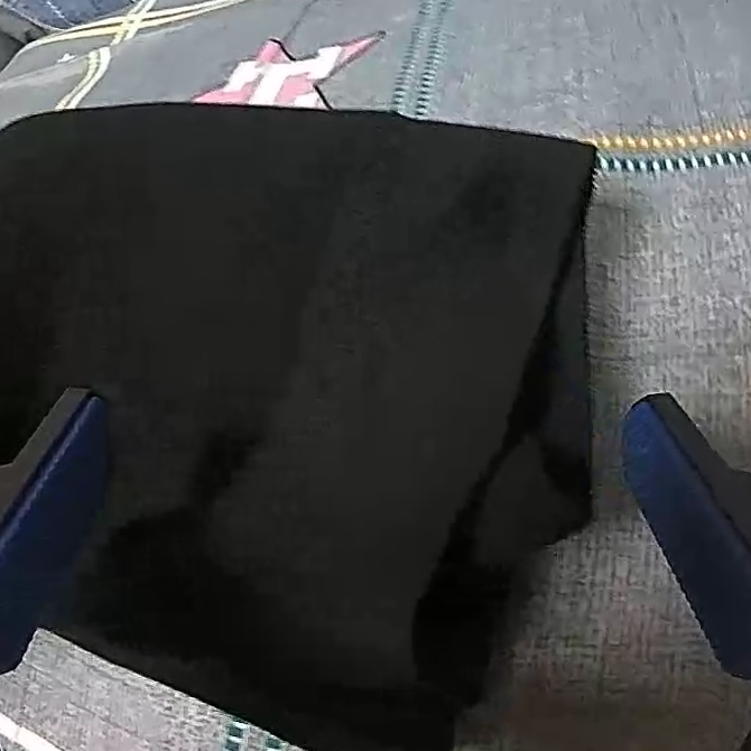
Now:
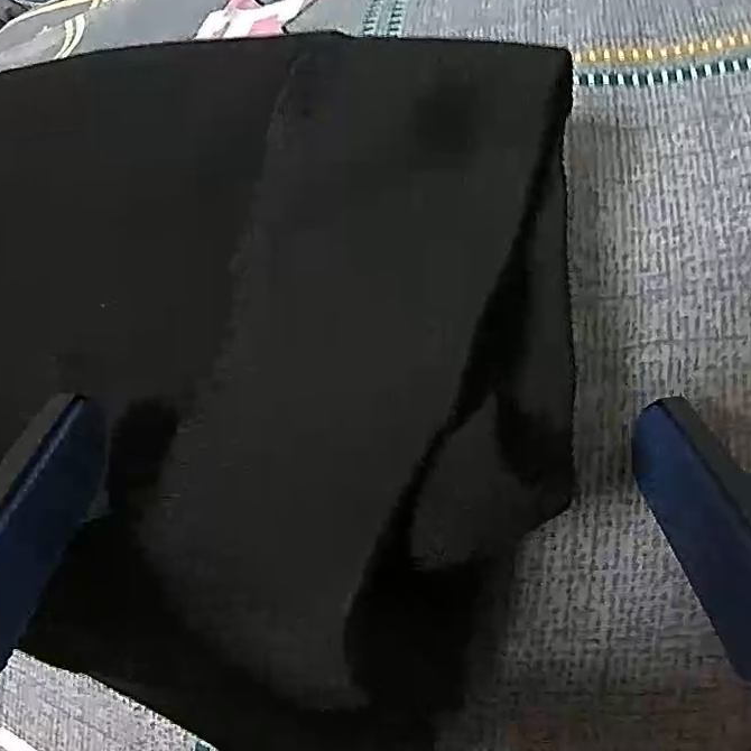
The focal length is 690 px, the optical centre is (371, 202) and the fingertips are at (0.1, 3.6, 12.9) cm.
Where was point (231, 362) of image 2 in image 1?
[296, 403]
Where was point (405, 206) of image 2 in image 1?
[454, 280]
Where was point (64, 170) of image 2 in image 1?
[126, 219]
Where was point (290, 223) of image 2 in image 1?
[351, 287]
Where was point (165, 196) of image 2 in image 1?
[229, 253]
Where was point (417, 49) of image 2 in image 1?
[463, 137]
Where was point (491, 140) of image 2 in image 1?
[527, 225]
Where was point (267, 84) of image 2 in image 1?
[328, 161]
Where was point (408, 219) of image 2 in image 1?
[457, 290]
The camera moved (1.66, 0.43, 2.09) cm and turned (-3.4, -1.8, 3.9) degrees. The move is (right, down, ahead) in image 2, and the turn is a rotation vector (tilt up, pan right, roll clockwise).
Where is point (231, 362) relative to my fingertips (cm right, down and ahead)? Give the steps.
Same point in image 1: (296, 403)
Lens distortion: small
Without the rotation = (296, 403) rotated by (3.4, 1.8, -3.9) degrees = (331, 363)
Parallax in x = 331 - 231 = 100 px
Pixels from centre = 331 - 371 = -40 px
Depth = (focal length × move right - pixels from centre × move ahead) / parallax = (690 × 1.66 - (-40) × 2.09) / 100 = (1145.4 - (-83.6)) / 100 = 1229 / 100 = 12.3 cm
Right of the camera = (x - centre x) × depth / focal length = (231 - 371) × 12.3 / 690 = -2.5 cm
Down from the camera = (y - centre y) × depth / focal length = (362 - 202) × 12.3 / 690 = 2.9 cm
From the fingertips = (right, down, depth) - fingertips = (-2.5, 2.9, 12.3) - (0.1, 3.6, 12.9) = (-2.6, -0.7, -0.6) cm
Would the fingertips close on that exact spot? maybe
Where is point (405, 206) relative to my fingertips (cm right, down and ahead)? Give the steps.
Same point in image 1: (454, 280)
Lens distortion: small
Without the rotation = (454, 280) rotated by (3.4, 1.8, -3.9) degrees = (479, 232)
Parallax in x = 479 - 405 = 74 px
Pixels from centre = 479 - 371 = 108 px
Depth = (focal length × move right - pixels from centre × move ahead) / parallax = (690 × 1.66 - 108 × 2.09) / 74 = (1145.4 - 225.72) / 74 = 919.68 / 74 = 12.4 cm
Right of the camera = (x - centre x) × depth / focal length = (405 - 371) × 12.4 / 690 = 0.6 cm
Down from the camera = (y - centre y) × depth / focal length = (206 - 202) × 12.4 / 690 = 0.1 cm
From the fingertips = (right, down, depth) - fingertips = (0.6, 0.1, 12.4) - (0.1, 3.6, 12.9) = (0.5, -3.5, -0.5) cm
Would the fingertips close on that exact spot? no
